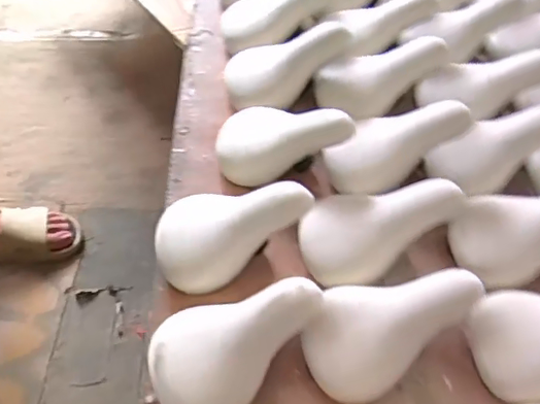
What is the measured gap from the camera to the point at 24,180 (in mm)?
1311

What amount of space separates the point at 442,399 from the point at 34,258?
86.2cm

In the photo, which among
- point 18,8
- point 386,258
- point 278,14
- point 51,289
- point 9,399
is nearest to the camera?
point 386,258

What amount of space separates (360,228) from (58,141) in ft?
3.22

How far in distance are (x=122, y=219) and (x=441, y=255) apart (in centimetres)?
73.9

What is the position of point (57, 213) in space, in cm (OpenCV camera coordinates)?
(-45.8, 2.5, 123.3)

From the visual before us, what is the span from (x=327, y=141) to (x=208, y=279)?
22.3 centimetres

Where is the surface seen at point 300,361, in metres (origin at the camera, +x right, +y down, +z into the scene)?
(0.033, 0.171, 0.617)

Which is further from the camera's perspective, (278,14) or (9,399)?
(9,399)

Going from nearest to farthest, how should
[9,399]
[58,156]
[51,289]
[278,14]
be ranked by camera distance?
[278,14], [9,399], [51,289], [58,156]

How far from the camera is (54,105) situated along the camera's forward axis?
145.4 cm

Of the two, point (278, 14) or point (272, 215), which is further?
point (278, 14)

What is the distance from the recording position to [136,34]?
1702 mm

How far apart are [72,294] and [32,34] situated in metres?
0.83

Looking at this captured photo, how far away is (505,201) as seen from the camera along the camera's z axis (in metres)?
0.67

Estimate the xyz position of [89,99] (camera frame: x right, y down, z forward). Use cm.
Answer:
(-47.1, -26.7, 149.2)

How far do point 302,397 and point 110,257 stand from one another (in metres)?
0.70

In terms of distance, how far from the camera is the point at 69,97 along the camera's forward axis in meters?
1.48

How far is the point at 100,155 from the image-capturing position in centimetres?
141.7

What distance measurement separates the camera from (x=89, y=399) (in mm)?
1039

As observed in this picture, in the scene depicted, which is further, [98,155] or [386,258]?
[98,155]

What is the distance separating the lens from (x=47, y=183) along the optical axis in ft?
4.30

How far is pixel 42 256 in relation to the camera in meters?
1.16
